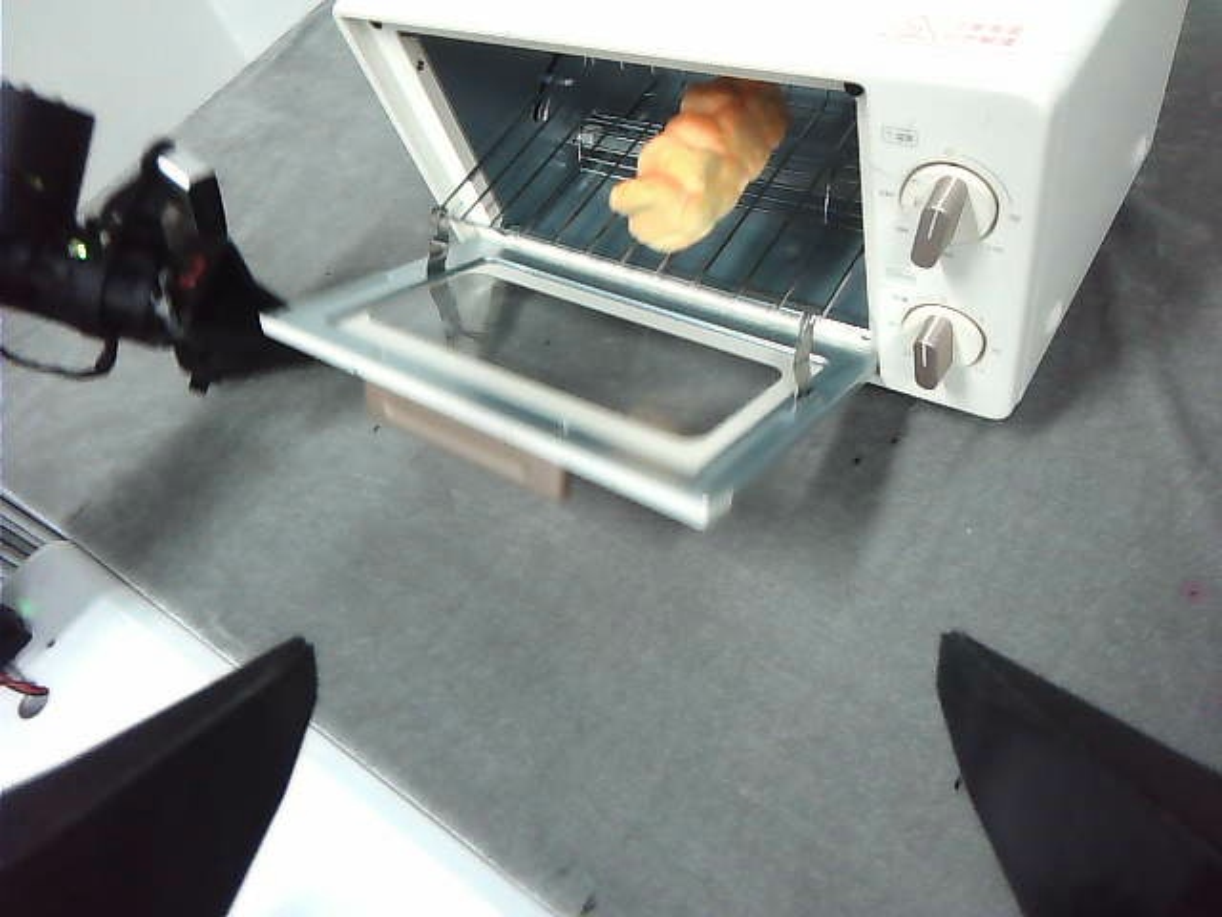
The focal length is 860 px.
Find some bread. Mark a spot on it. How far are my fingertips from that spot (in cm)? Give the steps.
Where the fingertips would meet: pixel (633, 662), depth ≈ 12.3 cm
Bread: pixel (722, 134), depth ≈ 41.5 cm
Forward = object depth - fingertip depth = 41.5 - 12.3 = 29.2 cm
Right of the fingertips ≈ 4.5 cm
Down from the fingertips ≈ -18.4 cm
Total distance = sqrt(forward^2 + right^2 + down^2) = sqrt(29.2^2 + 4.5^2 + (-18.4)^2) = 34.8 cm
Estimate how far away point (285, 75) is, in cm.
86.4
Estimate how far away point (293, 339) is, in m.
0.464
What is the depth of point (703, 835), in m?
0.367
